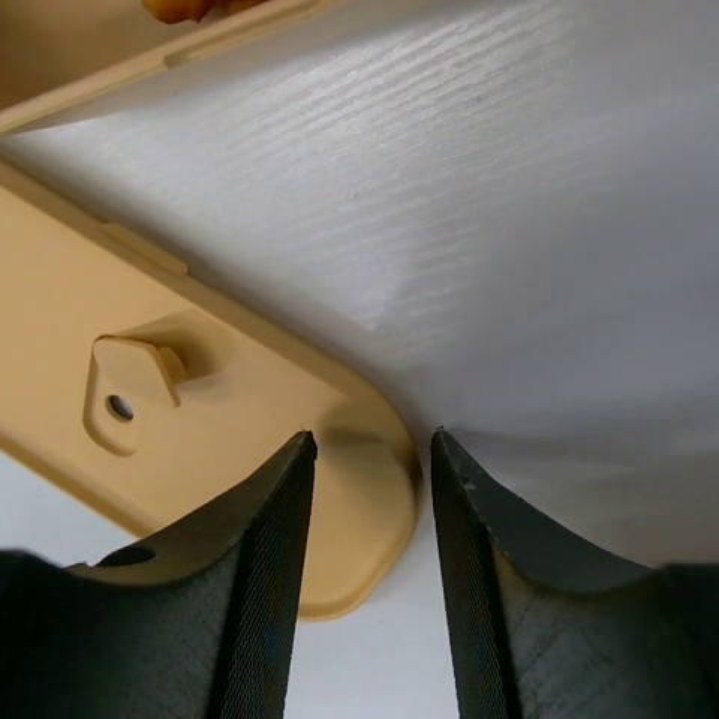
### Current distance from fingertips to the lid @ (69, 340)? Reply in plain English.
Straight-line range from the fingertips to the lid @ (69, 340): 9.4 cm.

